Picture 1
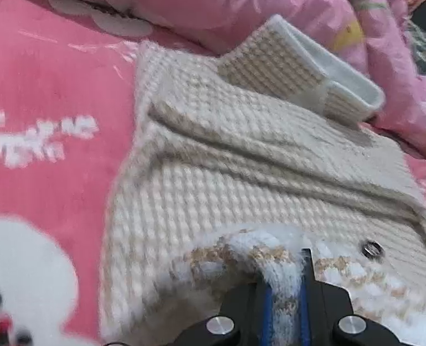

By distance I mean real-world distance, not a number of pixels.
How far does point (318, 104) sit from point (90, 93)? 32.4cm
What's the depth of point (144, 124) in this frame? 30.7cm
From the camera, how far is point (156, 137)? 29.6cm
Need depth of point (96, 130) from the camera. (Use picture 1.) 31.2cm
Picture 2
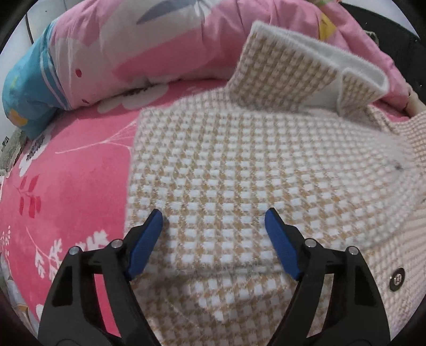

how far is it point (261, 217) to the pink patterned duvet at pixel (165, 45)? 26.1cm
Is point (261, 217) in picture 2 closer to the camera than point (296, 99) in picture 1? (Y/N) Y
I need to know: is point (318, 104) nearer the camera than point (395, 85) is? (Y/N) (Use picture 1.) Y
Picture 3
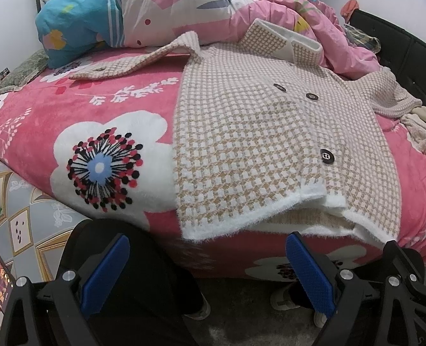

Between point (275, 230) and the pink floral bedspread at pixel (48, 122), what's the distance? 46.4cm
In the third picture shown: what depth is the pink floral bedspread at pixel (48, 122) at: 29.4cm
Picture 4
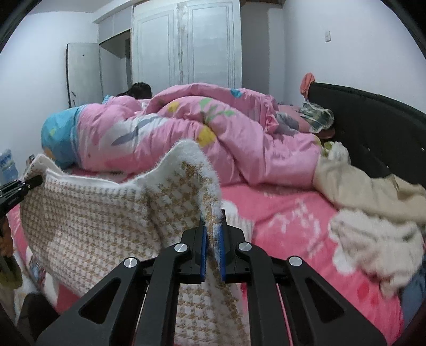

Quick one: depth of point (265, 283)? 4.9cm
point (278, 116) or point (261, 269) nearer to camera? point (261, 269)
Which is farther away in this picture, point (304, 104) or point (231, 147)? point (304, 104)
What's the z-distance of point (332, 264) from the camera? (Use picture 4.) 24.3cm
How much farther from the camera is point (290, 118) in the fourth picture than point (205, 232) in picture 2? 56.3cm
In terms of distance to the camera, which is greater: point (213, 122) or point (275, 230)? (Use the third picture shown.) point (213, 122)
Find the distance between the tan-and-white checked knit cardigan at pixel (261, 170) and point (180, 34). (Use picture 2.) 22.0cm
